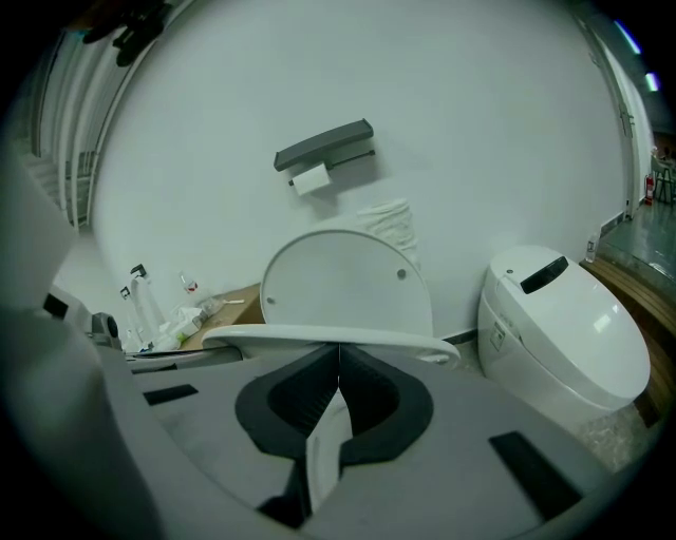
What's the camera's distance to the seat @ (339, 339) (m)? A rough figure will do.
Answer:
0.10 meters.
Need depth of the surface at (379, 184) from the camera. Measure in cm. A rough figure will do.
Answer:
47 centimeters.
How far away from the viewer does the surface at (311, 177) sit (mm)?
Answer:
420 millimeters.
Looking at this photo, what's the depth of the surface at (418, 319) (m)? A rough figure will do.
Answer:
0.28 meters.
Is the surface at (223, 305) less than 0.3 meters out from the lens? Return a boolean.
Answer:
False
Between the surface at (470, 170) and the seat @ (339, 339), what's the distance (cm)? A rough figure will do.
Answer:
64 centimeters.
